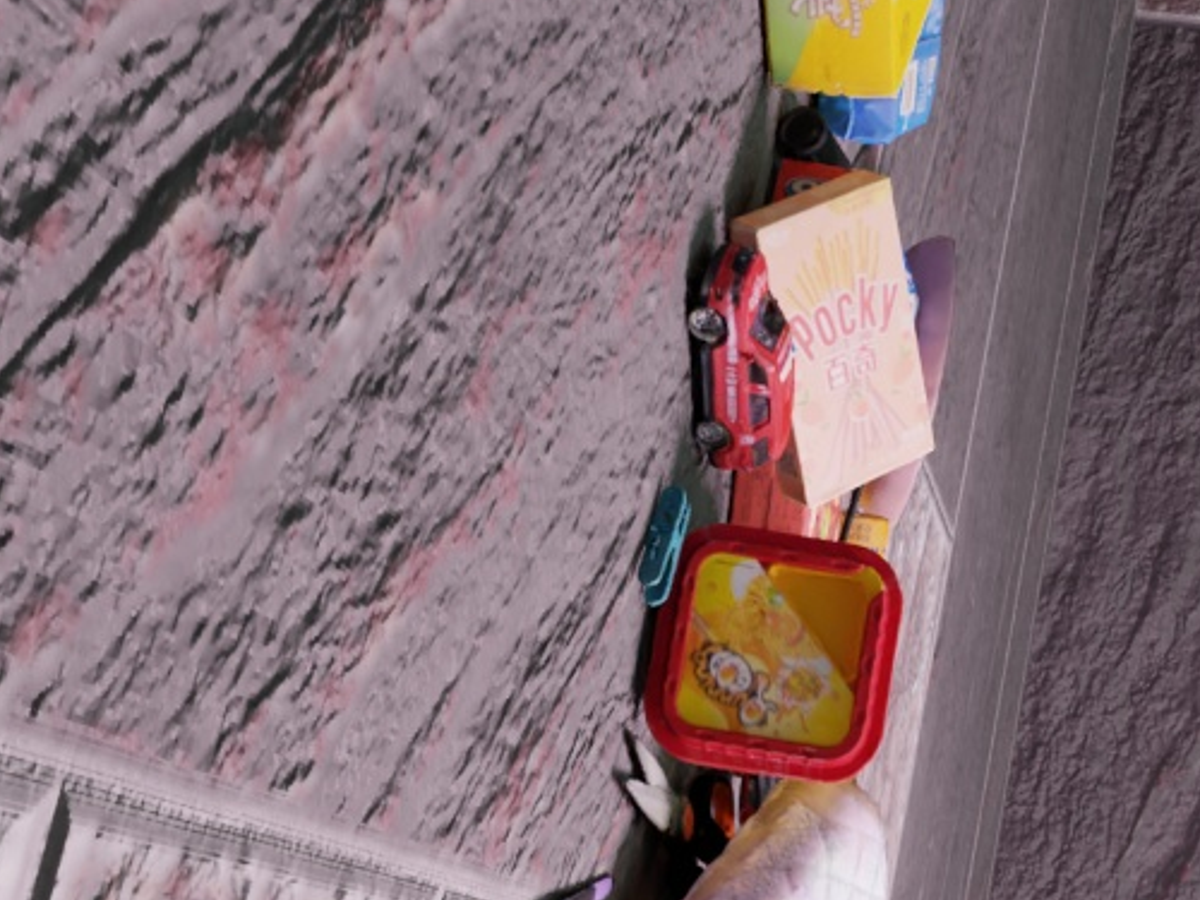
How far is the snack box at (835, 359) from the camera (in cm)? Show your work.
Edge pixels: (803, 192), (884, 476)
Physical span: about 15.1 cm
Apparent span = sqrt((884 - 803)^2 + (476 - 192)^2) = 295 px
Focal length: about 2200 px
Distance = focal length * physical span / apparent span = 2200 * 15.1 / 295 = 112.6 cm
